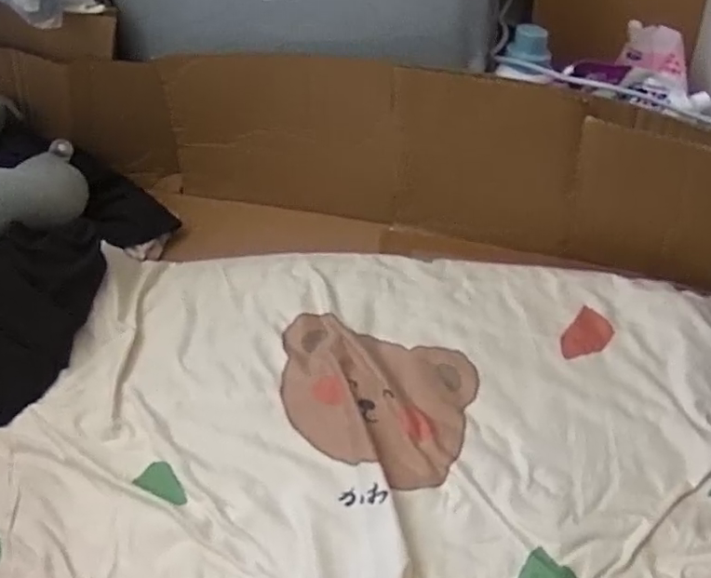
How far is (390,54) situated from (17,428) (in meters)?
0.572

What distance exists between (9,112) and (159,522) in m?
0.607

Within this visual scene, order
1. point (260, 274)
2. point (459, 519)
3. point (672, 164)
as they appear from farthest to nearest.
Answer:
point (260, 274) > point (672, 164) > point (459, 519)

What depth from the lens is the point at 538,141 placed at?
72.7 cm

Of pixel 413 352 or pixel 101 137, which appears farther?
pixel 101 137

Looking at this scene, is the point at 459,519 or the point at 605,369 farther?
the point at 605,369

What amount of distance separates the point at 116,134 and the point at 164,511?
0.538 metres

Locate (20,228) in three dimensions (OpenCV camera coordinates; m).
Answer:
(-0.363, -0.081, 0.689)

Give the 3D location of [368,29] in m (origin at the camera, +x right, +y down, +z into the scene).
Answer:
(0.015, -0.301, 0.748)

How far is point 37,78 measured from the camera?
0.802 m

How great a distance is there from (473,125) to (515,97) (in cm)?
6.1

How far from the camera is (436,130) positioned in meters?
0.766

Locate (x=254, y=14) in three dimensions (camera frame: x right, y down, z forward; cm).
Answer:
(-11.4, -32.8, 75.6)

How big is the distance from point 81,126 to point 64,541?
56.1cm

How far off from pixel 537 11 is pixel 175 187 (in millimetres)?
571

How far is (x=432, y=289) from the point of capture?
0.763 meters

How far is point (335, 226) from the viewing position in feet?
2.855

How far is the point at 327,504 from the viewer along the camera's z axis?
22.39 inches

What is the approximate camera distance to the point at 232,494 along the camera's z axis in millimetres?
579

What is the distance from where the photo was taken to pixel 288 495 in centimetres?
57.7

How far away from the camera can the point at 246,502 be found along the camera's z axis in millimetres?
573

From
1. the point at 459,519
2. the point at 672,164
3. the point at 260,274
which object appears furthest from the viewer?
the point at 260,274
